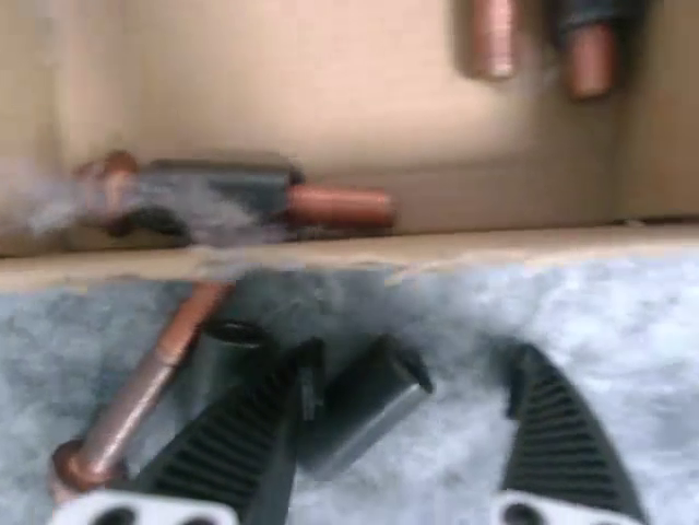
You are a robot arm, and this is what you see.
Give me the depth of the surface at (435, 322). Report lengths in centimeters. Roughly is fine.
The depth is 11 cm.
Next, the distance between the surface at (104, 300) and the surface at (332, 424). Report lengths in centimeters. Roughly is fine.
~7 cm
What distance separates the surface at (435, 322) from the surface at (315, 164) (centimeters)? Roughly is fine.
approx 4 cm
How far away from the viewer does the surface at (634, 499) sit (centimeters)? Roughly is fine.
The surface at (634, 499) sits about 8 cm away.
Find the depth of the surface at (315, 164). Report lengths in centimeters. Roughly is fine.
It's roughly 11 cm from the lens.
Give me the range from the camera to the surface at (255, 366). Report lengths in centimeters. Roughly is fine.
It's 11 cm away.
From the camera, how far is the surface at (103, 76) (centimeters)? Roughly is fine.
It's about 12 cm away.
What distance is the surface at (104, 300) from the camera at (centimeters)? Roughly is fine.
Approximately 12 cm.
